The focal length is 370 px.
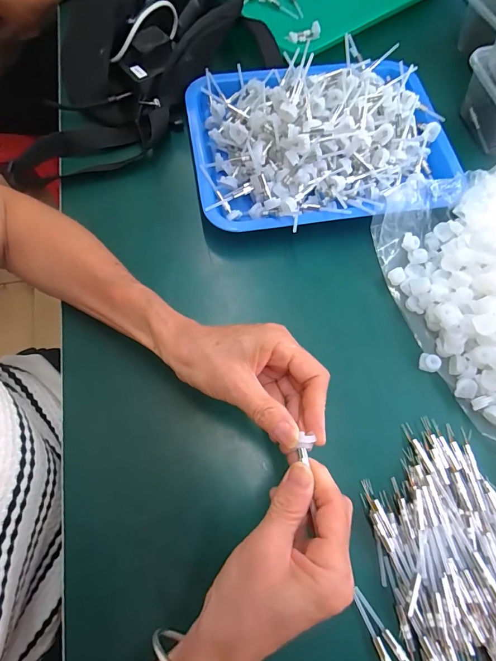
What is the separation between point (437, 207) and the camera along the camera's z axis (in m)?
0.38

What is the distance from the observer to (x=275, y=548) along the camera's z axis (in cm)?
20.8

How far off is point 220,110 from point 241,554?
0.44m

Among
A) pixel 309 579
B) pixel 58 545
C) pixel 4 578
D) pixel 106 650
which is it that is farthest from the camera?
pixel 58 545

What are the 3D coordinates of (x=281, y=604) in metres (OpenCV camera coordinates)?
(0.018, 0.145, 0.195)

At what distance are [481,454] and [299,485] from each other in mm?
199

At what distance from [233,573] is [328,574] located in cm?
5.3

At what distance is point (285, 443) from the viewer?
0.791 feet

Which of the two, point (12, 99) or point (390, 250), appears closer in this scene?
point (390, 250)

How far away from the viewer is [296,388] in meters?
0.28

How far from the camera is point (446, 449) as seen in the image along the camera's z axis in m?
0.32

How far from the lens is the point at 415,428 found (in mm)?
327

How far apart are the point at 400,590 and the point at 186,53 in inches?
21.82

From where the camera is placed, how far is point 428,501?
0.29 metres

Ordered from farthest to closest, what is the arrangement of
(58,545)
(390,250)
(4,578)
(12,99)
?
1. (12,99)
2. (390,250)
3. (58,545)
4. (4,578)

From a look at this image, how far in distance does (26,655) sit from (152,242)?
0.39 metres

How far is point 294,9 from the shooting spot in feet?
1.73

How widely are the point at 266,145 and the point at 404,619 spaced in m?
0.43

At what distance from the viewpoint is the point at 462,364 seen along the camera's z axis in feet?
1.11

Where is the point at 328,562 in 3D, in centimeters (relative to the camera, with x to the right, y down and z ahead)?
(4.5, 13.0, 20.6)

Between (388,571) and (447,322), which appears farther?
(447,322)

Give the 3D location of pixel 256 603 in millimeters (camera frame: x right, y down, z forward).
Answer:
(4, 144, 194)

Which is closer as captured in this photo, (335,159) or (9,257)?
(9,257)
